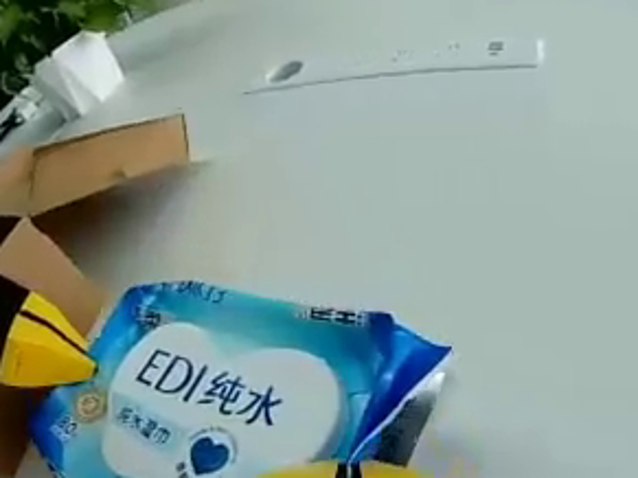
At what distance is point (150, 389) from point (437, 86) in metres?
0.290

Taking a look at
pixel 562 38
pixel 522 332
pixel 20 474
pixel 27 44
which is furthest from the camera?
pixel 27 44

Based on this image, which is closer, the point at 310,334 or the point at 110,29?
the point at 310,334

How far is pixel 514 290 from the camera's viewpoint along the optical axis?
0.196 metres

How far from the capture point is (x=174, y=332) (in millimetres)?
192

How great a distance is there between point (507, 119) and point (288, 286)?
0.581 ft

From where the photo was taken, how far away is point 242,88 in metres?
0.474

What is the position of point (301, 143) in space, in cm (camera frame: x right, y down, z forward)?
(-1.4, -7.3, 34.7)

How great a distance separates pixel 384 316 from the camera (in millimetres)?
143

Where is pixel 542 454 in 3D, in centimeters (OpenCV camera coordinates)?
(8.2, 8.0, 14.3)

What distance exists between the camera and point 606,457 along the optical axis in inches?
5.15

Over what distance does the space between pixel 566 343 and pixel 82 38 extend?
772 mm

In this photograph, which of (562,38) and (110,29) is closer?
(562,38)

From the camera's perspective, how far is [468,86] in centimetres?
32.2

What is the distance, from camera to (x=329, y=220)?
27.5 centimetres

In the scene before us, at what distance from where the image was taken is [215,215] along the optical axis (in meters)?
0.326

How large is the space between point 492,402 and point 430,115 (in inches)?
8.37
